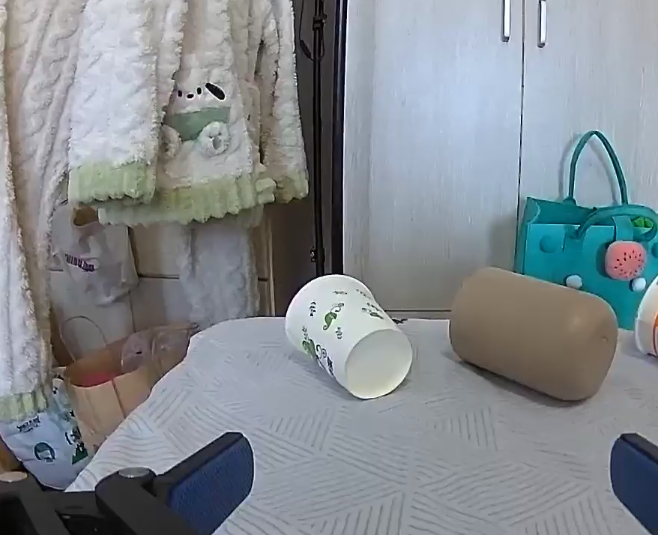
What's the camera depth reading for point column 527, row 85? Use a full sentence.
In camera coordinates, point column 527, row 85 has a depth of 0.996 m.
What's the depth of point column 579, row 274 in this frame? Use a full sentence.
Point column 579, row 274 sits 0.870 m from the camera.
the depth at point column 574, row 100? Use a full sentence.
From the viewpoint of this photo, point column 574, row 100 is 0.990 m away.
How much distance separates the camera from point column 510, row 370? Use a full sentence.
The distance between the lens and point column 510, row 370 is 0.361 m.
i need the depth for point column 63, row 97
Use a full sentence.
From the viewpoint of this photo, point column 63, row 97 is 0.822 m away.
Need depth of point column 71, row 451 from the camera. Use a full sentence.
Point column 71, row 451 sits 1.027 m from the camera.
